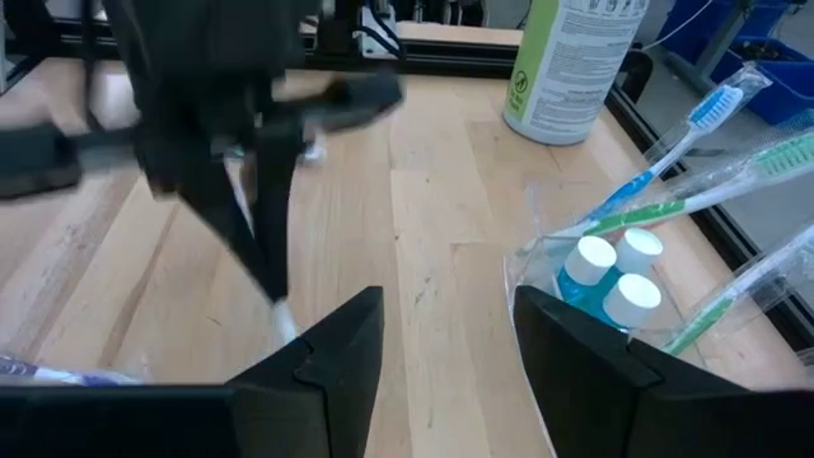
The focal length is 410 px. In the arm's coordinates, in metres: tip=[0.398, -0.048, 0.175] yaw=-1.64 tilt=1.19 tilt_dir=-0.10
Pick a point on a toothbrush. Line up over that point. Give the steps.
Toothbrush: pixel (719, 106)
Spot straight below the gripper: below the image
Offset right in the image ≈ 0.173 m
Offset up in the image ≈ 0.160 m
Image right, in the arm's axes = (cos(yaw), sin(yaw)) = (cos(-1.64), sin(-1.64)) = (-0.069, -0.998)
Image up, in the arm's axes = (-sin(yaw), cos(yaw)) = (0.998, -0.069)
Move = offset right * image right + offset up * image up = 0.173 * (-0.069, -0.998) + 0.160 * (0.998, -0.069) = (0.148, -0.184) m
New position = tip + move = (0.398, -0.048) + (0.148, -0.184) = (0.546, -0.232) m
Length of the move = sqrt(0.148^2 + (-0.184)^2) = 0.236 m
Lined up before the move (within 0.02 m)? 0.236 >= 0.02, so no
